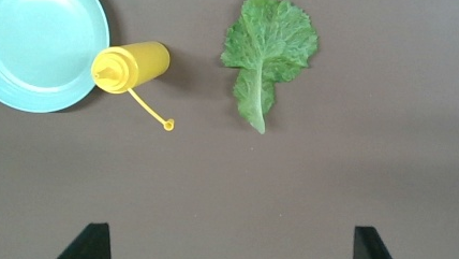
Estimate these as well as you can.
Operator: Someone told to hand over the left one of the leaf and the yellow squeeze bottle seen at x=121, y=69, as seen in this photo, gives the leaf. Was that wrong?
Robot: Yes.
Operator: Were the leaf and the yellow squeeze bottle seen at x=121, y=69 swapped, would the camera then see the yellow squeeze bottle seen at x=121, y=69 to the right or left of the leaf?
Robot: Right.
